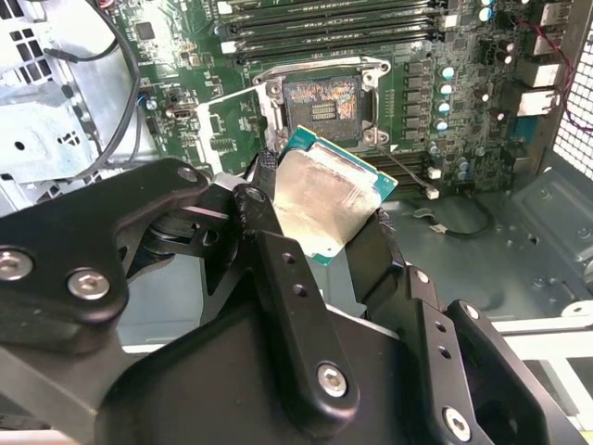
Comparing the spot at (444, 398) with the spot at (382, 280), the object at greater depth is the spot at (382, 280).
Depth-wise, of the spot at (252, 76) and the spot at (375, 190), the nearer is the spot at (375, 190).
Of the spot at (197, 80) and the spot at (347, 387), the one farther from the camera is the spot at (197, 80).
The spot at (115, 29) lies at roughly 251 mm from the camera.
